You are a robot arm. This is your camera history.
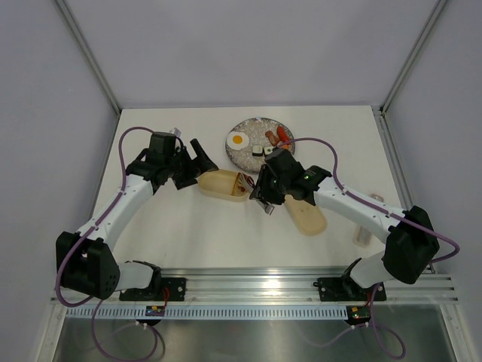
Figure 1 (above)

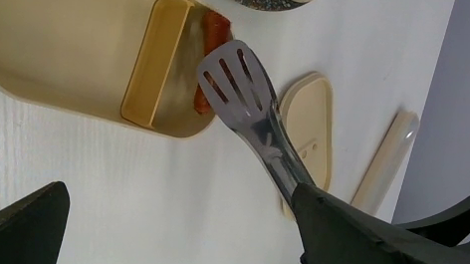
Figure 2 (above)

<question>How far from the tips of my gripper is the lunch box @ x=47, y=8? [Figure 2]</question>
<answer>About 0.169 meters.</answer>
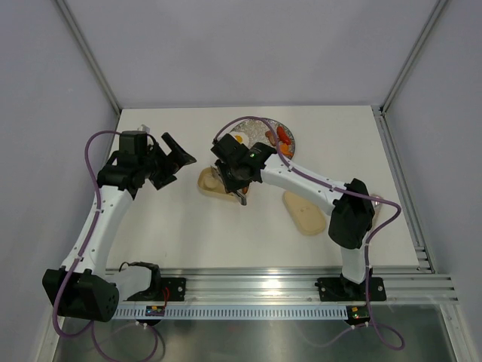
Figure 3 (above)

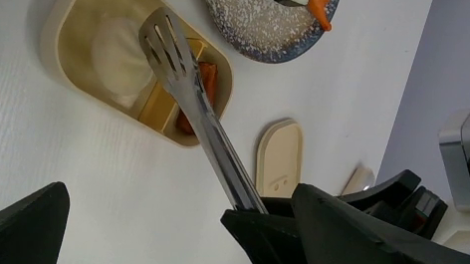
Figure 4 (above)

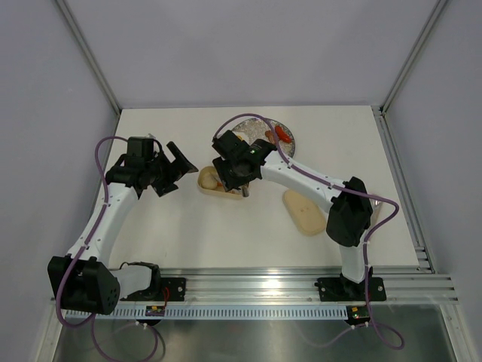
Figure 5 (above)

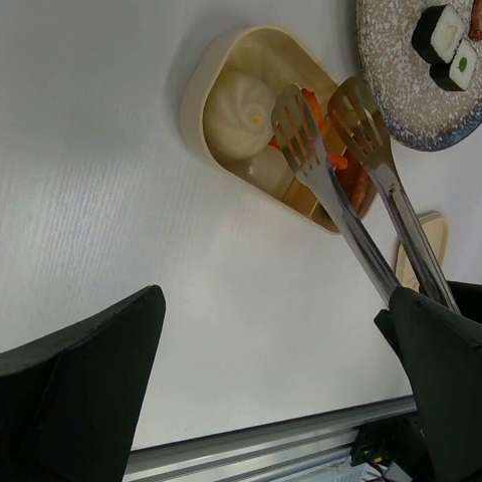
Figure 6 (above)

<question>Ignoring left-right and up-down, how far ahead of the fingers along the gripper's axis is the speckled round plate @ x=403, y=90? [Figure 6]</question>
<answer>About 0.284 meters.</answer>
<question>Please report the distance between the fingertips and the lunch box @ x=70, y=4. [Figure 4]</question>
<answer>About 0.189 meters.</answer>
